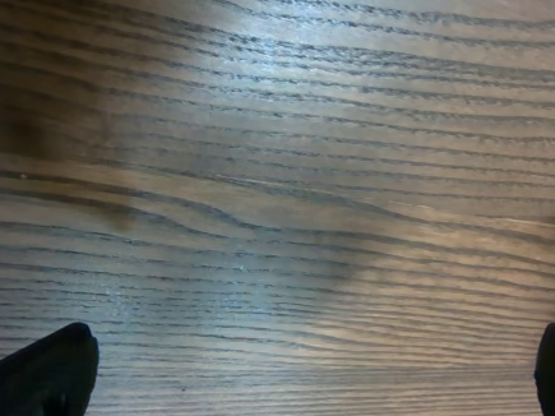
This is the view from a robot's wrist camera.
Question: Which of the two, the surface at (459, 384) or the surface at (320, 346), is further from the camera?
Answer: the surface at (459, 384)

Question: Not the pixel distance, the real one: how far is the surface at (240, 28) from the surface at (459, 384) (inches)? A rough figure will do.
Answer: 7 inches

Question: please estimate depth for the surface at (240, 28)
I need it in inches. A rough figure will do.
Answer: 4 inches

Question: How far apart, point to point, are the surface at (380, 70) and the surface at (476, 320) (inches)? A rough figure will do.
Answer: 5 inches

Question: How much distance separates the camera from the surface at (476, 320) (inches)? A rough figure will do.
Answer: 7 inches

